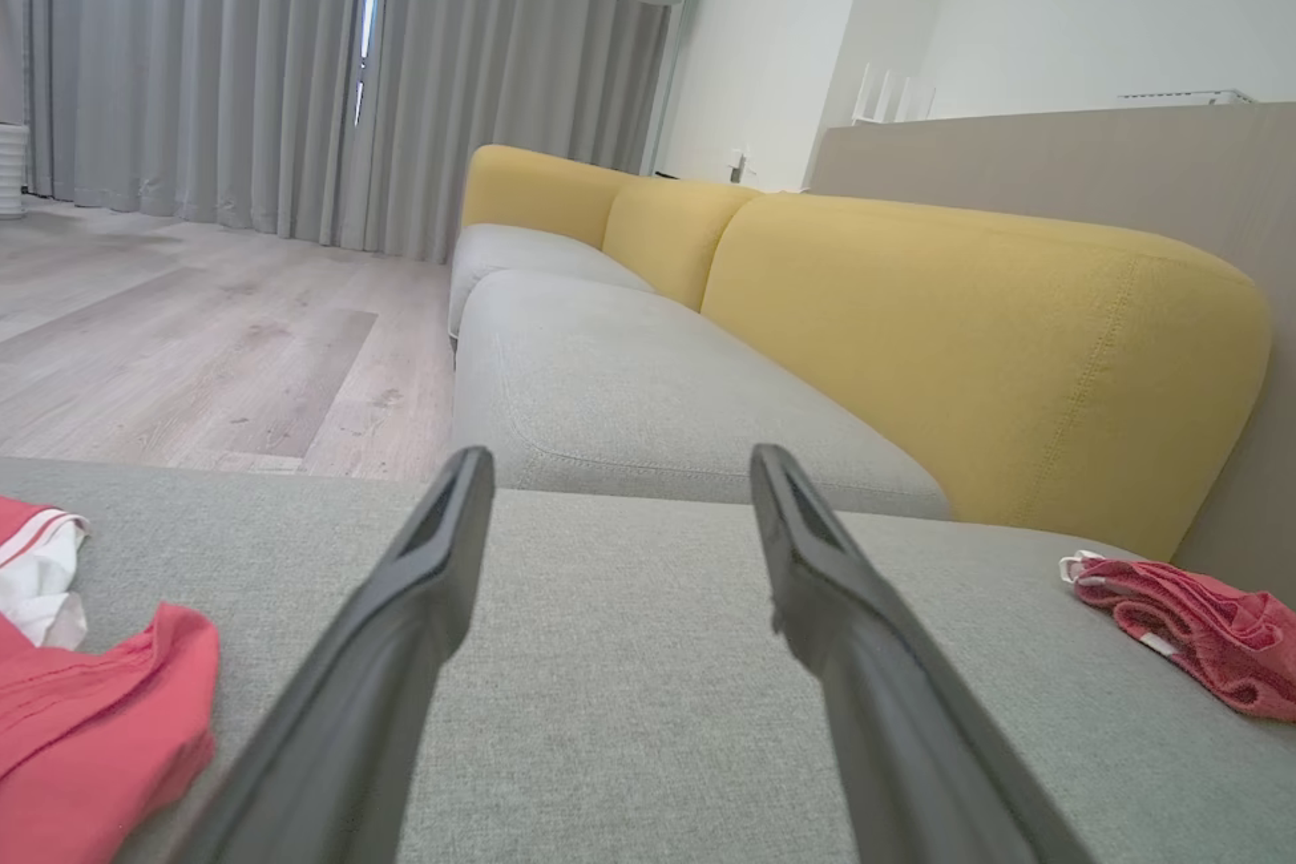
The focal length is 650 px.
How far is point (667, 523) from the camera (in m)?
0.45
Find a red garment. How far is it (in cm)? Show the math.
Location: (1228, 633)
Opposite edges: (1214, 693), (1279, 601)
Apparent size = √((1279 − 1214)² + (693 − 601)²) = 113 px
Physical size ≈ 6.6 cm
Distance from the camera = focal length × physical size / apparent size = 650 × 6.6 / 113 = 38.0 cm
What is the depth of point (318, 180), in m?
3.25
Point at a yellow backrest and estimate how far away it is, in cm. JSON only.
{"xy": [1038, 347], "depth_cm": 75.9}
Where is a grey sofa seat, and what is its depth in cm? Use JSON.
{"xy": [620, 400], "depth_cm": 74.2}
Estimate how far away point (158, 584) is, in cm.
28.6
